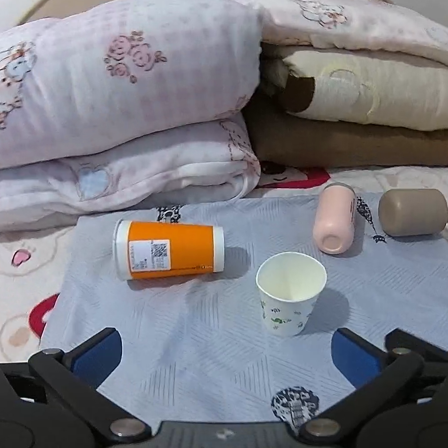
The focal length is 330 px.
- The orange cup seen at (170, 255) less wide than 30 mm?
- No.
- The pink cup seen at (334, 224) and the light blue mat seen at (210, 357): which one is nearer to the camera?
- The light blue mat.
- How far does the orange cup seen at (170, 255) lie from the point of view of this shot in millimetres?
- Approximately 394 mm.
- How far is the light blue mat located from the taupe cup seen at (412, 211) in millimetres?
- Approximately 359 mm.
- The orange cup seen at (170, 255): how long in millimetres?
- Approximately 133 mm.
